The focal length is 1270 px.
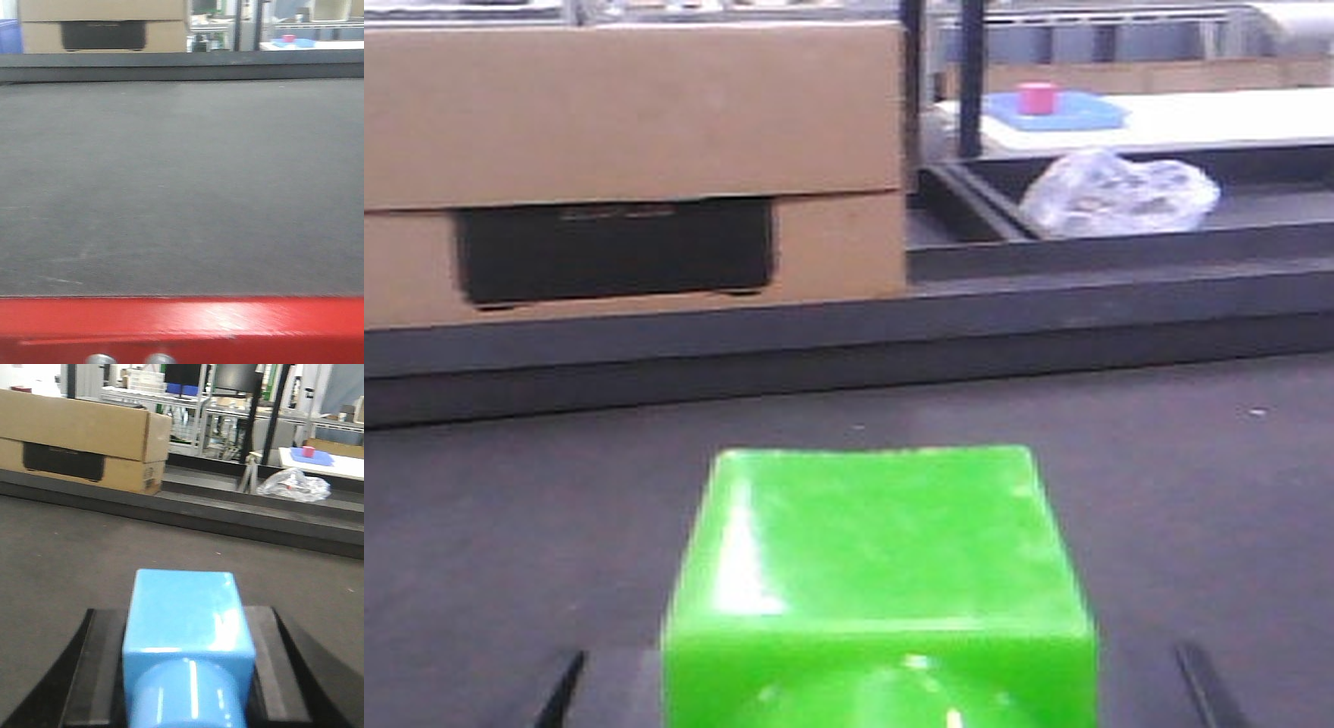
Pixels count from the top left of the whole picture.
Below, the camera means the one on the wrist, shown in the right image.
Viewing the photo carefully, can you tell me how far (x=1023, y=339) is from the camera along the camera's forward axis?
1.021 metres

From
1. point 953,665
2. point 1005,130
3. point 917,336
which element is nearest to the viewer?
point 953,665

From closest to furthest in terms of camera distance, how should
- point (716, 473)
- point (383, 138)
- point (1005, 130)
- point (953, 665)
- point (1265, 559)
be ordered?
1. point (953, 665)
2. point (716, 473)
3. point (1265, 559)
4. point (383, 138)
5. point (1005, 130)

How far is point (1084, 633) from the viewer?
0.307 ft

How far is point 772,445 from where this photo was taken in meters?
0.908

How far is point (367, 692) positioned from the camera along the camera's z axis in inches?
25.17

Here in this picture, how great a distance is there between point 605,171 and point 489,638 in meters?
0.381

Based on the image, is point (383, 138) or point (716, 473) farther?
point (383, 138)

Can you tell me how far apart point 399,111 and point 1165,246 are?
0.742m

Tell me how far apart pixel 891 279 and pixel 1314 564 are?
0.394 meters

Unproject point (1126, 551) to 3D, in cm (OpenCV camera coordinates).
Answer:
(16.8, 11.3, 77.0)

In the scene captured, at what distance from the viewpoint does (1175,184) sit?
1785 millimetres

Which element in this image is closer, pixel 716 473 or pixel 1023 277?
pixel 716 473

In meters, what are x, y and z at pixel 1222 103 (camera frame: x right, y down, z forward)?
(0.732, -0.509, 2.507)

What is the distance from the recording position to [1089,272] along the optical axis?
4.155 ft

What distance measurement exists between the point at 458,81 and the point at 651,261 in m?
0.185

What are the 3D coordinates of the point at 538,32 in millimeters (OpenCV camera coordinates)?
(-217, -232, 895)

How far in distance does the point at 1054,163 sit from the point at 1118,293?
945 millimetres

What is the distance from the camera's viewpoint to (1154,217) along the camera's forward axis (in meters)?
1.745

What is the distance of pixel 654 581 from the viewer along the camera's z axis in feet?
2.409

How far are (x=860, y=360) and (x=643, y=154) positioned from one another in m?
0.229

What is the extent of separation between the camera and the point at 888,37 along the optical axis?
0.940 metres

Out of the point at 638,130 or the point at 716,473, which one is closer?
the point at 716,473
